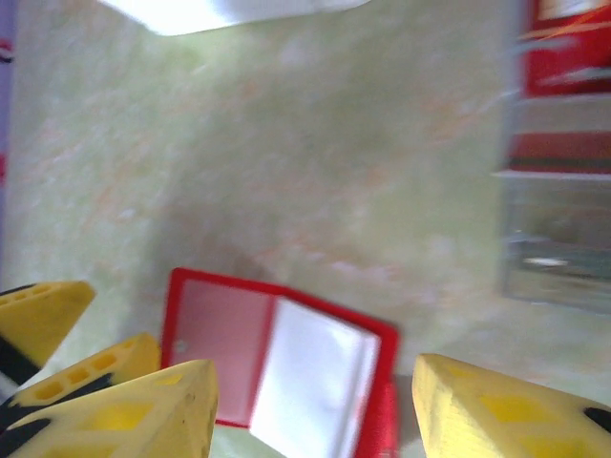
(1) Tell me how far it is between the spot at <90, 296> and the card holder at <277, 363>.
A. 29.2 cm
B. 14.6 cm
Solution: B. 14.6 cm
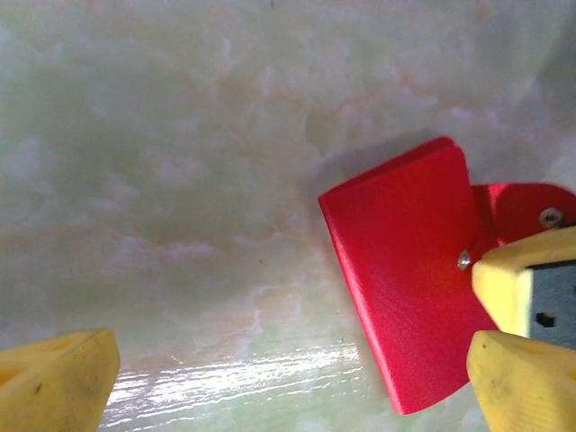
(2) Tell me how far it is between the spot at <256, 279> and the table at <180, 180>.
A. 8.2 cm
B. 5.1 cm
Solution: B. 5.1 cm
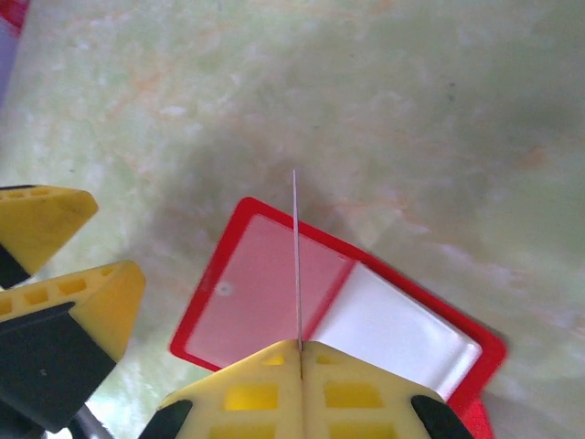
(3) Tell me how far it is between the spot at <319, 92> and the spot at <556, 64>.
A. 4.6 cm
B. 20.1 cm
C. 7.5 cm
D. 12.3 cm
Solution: D. 12.3 cm
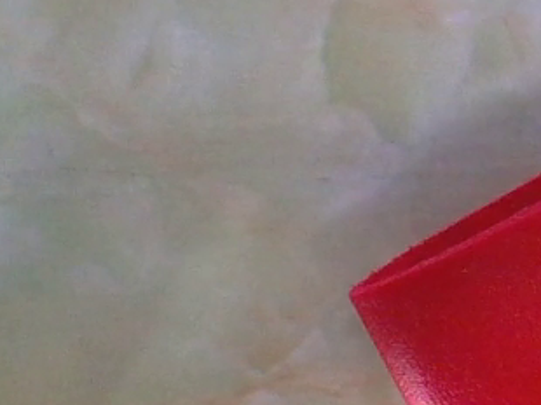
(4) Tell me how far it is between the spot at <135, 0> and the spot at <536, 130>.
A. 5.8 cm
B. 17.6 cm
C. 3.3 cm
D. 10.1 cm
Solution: A. 5.8 cm
